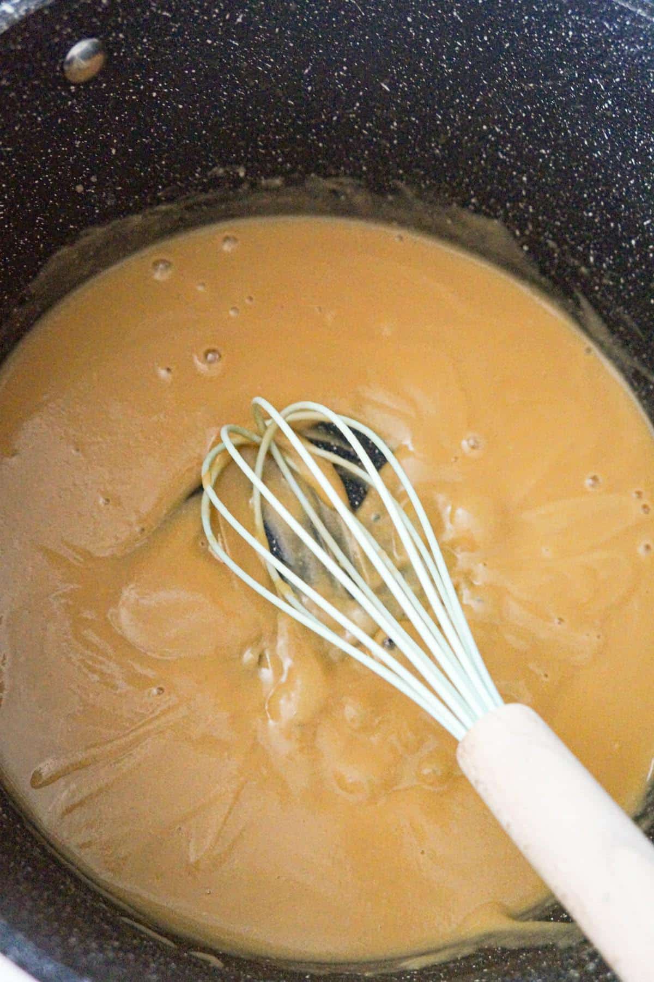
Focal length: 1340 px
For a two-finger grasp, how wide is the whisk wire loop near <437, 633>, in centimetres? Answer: I'd put it at 5.4 cm.
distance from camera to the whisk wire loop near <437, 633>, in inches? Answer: I'd estimate 16.5 in.
